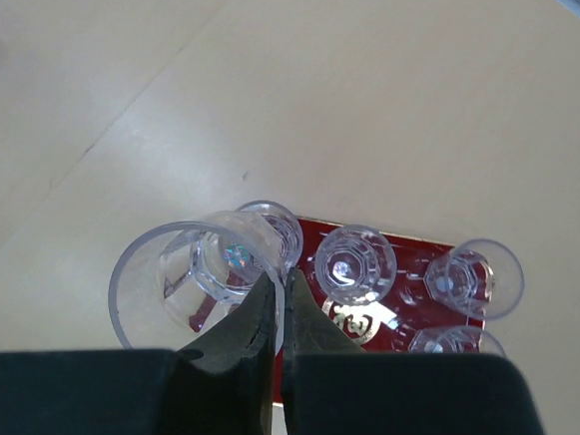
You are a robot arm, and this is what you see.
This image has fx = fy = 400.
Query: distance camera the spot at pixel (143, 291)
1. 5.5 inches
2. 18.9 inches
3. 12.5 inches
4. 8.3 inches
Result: 4.
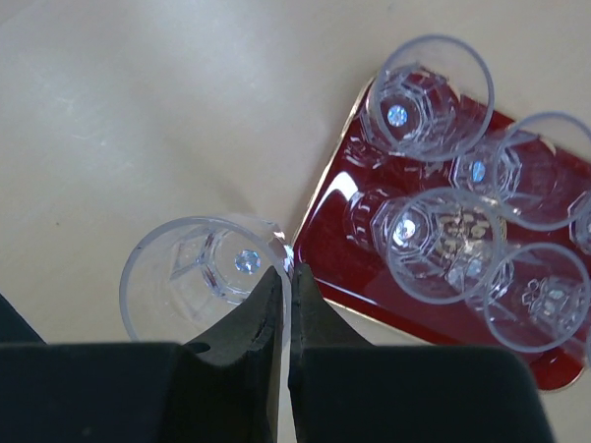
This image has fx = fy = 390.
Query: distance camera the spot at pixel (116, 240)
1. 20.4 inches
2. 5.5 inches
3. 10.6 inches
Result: 3.
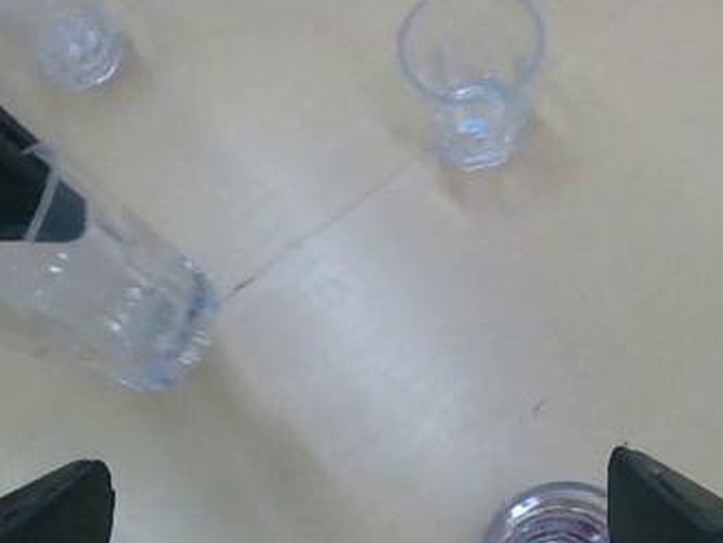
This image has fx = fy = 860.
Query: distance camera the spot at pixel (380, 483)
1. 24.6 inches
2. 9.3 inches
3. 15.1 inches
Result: 3.
